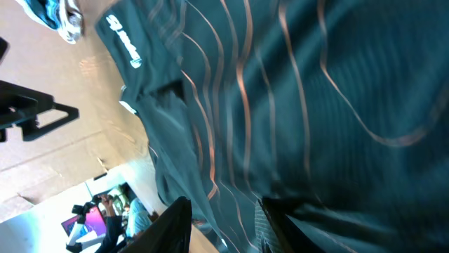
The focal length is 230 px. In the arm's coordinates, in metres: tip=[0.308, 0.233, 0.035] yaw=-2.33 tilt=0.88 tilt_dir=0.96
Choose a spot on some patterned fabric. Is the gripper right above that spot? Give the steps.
Patterned fabric: at (285, 93)
Spot straight below the gripper: (263, 180)
Gap right in the image ~ 0.001 m
Gap up in the image ~ 0.044 m
Image right, in the arm's axes = (cos(yaw), sin(yaw)) = (cos(-2.33), sin(-2.33)) = (-0.688, -0.725)
Image up, in the arm's axes = (-sin(yaw), cos(yaw)) = (0.725, -0.688)
Move = gap right * image right + gap up * image up = 0.001 * (-0.688, -0.725) + 0.044 * (0.725, -0.688) = (0.031, -0.031) m
Goal = tip + move = (0.308, 0.233) + (0.031, -0.031) = (0.339, 0.202) m
Distance to move = sqrt(0.031**2 + (-0.031)**2) = 0.044 m
Lined up (within 0.02 m)? 0.044 >= 0.02, so no
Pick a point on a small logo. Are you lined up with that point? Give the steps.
Small logo: at (116, 27)
Spot straight below the gripper: (263, 180)
Gap right in the image ~ -0.202 m
Gap up in the image ~ 0.047 m
Image right, in the arm's axes = (cos(yaw), sin(yaw)) = (cos(-2.33), sin(-2.33)) = (-0.688, -0.725)
Image up, in the arm's axes = (-sin(yaw), cos(yaw)) = (0.725, -0.688)
Move = gap right * image right + gap up * image up = -0.202 * (-0.688, -0.725) + 0.047 * (0.725, -0.688) = (0.173, 0.114) m
Goal = tip + move = (0.308, 0.233) + (0.173, 0.114) = (0.481, 0.347) m
Distance to move = sqrt(0.173**2 + 0.114**2) = 0.207 m
Lined up (within 0.02 m)? 0.207 >= 0.02, so no
